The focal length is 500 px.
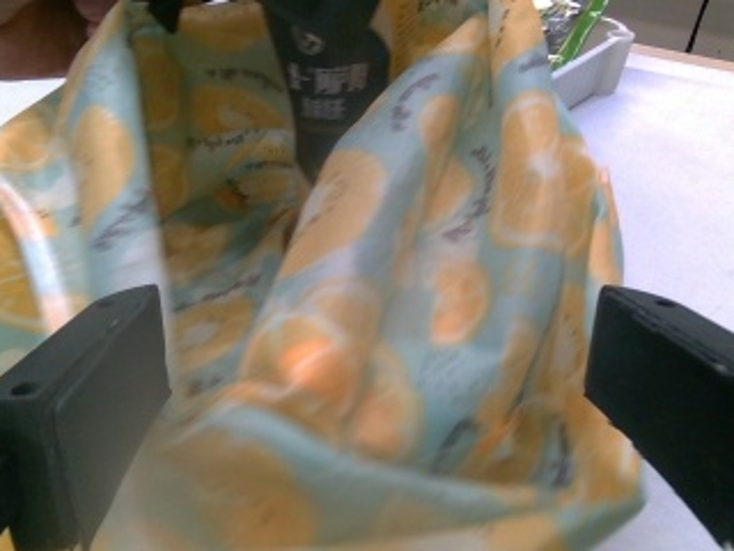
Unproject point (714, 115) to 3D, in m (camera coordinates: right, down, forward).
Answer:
(0.216, -0.099, 0.324)

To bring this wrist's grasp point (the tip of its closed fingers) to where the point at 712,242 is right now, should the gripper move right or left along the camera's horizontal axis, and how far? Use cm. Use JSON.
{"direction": "right", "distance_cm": 15.7}

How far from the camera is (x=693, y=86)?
35.5cm

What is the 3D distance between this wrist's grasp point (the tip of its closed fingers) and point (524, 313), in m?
0.039

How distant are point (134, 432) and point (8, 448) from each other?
0.96 inches

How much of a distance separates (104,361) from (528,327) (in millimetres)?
94

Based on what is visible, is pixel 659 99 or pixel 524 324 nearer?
pixel 524 324

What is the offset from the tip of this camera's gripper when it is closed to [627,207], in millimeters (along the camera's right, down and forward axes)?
(130, -41, 148)

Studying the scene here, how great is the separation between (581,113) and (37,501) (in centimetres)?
35.5

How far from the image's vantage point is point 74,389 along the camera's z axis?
2.45 inches

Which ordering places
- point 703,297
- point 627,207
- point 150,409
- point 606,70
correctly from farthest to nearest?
point 606,70 → point 627,207 → point 703,297 → point 150,409

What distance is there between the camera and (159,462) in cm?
9.1

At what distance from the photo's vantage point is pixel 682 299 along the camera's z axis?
215mm

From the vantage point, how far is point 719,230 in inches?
9.66

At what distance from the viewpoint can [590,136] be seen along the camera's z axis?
12.32 inches

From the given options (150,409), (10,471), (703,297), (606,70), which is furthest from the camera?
(606,70)

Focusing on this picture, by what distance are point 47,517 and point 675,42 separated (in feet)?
5.263

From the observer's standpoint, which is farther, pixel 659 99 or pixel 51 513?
pixel 659 99

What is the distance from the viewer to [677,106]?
0.337m

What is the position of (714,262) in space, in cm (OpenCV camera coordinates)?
(15.2, -0.6, 22.9)

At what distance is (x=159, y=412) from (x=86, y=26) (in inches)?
7.42

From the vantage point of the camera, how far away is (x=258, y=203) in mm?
235

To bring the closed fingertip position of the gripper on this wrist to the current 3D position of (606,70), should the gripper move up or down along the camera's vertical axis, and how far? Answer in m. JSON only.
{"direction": "up", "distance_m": 0.142}

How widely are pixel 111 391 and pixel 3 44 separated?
0.624 ft

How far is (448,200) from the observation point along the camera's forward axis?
0.483 feet

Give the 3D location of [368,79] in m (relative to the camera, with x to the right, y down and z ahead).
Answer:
(0.000, -0.068, 0.173)

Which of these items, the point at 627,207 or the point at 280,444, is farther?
the point at 627,207
